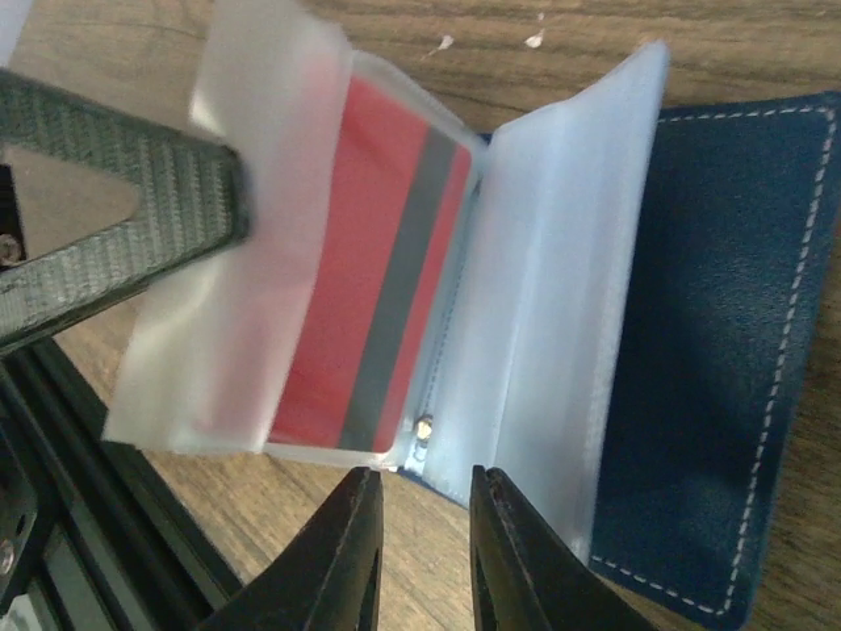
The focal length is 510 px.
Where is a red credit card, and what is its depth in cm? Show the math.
Location: (401, 174)
Opposite edges: (336, 447), (413, 114)
Size in the image = sqrt((413 - 336)^2 + (447 - 114)^2) = 342 px
True size: about 8.1 cm
Depth = focal length * true size / size in the image = 510 * 8.1 / 342 = 12.1 cm
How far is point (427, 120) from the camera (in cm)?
12.2
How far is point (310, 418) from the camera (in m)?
0.12
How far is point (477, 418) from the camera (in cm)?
12.4
